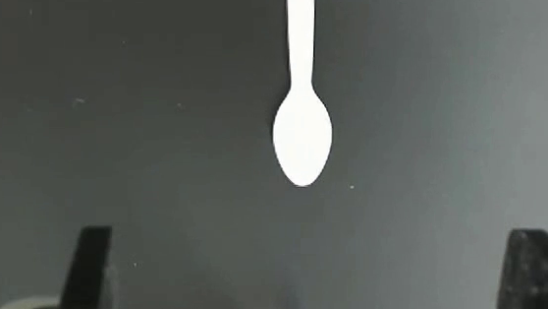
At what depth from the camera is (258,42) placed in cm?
40.1

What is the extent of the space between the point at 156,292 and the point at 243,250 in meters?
0.067

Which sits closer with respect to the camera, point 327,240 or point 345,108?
point 345,108

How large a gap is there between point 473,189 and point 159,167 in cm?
18.1

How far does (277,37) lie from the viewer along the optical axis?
39.9 centimetres

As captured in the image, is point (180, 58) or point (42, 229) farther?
point (42, 229)

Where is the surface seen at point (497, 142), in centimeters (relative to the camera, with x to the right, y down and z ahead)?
(11.9, -0.6, 41.2)

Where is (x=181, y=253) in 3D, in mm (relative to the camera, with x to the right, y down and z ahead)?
(-59, 63, 452)

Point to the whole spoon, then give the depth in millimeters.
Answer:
(302,133), 412 millimeters

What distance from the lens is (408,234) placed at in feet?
1.429

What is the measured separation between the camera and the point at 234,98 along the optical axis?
1.356 feet

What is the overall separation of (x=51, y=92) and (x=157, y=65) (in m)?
0.069

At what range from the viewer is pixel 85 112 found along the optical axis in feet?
1.392

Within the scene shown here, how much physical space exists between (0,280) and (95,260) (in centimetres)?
37.6

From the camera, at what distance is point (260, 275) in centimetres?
45.3

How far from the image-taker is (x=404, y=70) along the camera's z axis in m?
0.401

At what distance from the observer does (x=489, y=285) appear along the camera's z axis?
44.3 centimetres

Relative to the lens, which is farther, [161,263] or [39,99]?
[161,263]
